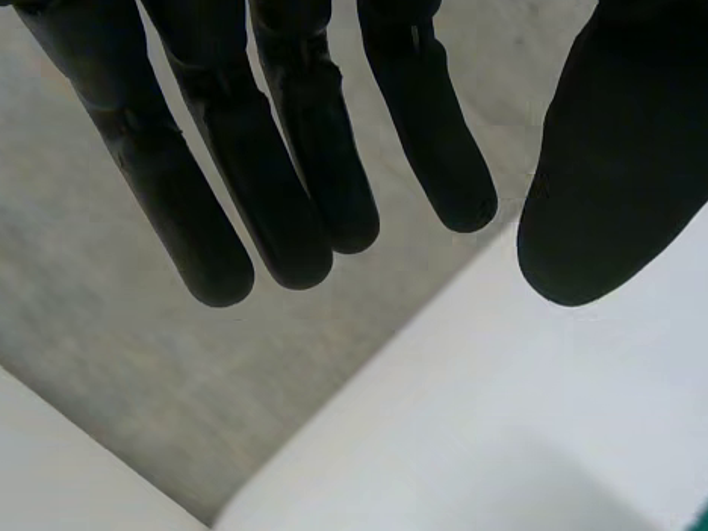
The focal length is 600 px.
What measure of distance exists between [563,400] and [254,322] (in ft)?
1.308

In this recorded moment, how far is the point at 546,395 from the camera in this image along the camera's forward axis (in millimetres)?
402

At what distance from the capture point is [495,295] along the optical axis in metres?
0.589

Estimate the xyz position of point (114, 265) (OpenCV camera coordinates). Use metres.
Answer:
(-0.260, 0.001, 0.657)

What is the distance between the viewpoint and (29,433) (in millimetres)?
584

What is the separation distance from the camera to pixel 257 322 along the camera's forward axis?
69.2cm

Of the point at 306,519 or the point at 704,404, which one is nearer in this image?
the point at 704,404

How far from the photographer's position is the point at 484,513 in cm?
35.6

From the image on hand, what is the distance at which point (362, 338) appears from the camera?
0.714m

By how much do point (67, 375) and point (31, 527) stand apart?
0.681ft

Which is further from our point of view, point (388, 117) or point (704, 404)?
point (388, 117)

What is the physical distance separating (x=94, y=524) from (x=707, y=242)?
22.41 inches

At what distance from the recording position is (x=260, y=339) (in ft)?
2.280

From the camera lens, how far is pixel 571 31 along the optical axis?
27.77 inches

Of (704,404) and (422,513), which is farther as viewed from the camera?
(422,513)

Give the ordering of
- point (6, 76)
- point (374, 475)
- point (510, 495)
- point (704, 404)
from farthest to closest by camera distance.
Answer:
point (6, 76) > point (374, 475) > point (510, 495) > point (704, 404)

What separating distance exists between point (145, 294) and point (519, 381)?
1.396 ft

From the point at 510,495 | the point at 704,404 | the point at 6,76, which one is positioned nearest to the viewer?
the point at 704,404

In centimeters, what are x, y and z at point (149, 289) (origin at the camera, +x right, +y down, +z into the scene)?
(-22.6, 2.8, 66.7)

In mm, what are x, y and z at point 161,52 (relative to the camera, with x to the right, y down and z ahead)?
(-199, -220, 634)

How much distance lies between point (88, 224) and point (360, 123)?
314 mm

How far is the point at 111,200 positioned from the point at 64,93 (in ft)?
0.376

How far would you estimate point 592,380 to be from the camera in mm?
378
